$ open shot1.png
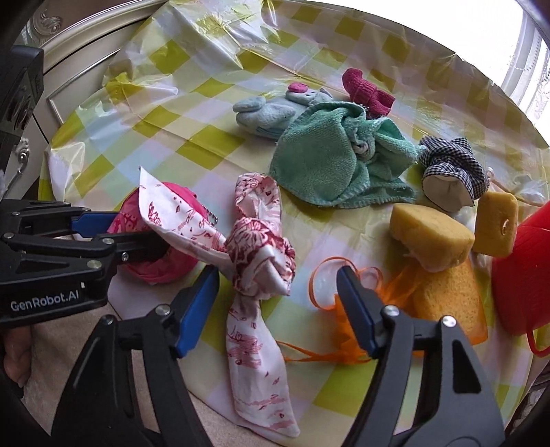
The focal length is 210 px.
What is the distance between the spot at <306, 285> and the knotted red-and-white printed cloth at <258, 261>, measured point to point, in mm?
59 millimeters.

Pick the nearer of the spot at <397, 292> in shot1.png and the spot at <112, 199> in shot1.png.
The spot at <397, 292> in shot1.png.

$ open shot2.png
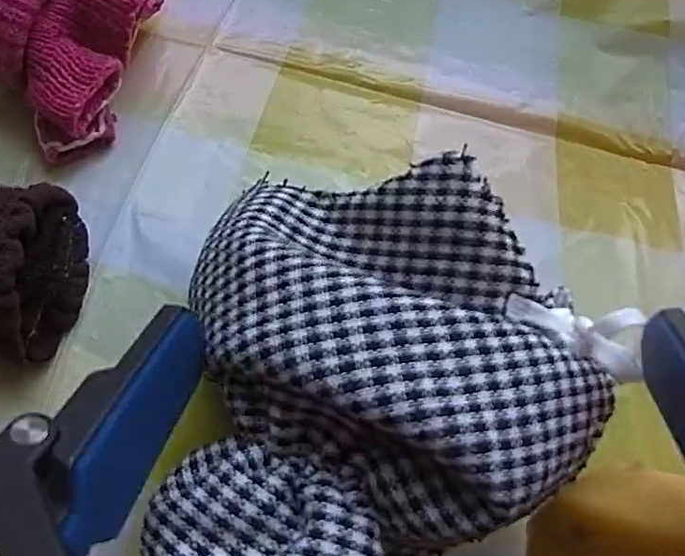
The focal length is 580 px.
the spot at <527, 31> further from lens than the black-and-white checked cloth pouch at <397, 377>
Yes.

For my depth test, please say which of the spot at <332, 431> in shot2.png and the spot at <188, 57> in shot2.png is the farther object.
The spot at <188, 57> in shot2.png.

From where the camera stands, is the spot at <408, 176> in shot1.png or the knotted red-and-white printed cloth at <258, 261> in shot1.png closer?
The knotted red-and-white printed cloth at <258, 261> in shot1.png.

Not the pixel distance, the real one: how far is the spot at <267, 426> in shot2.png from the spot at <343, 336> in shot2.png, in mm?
24 millimeters.

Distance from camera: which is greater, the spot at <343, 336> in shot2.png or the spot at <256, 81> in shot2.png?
The spot at <256, 81> in shot2.png.

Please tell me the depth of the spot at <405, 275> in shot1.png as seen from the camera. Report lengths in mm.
123 millimeters.

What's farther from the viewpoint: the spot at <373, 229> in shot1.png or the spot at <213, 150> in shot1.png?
The spot at <213, 150> in shot1.png.

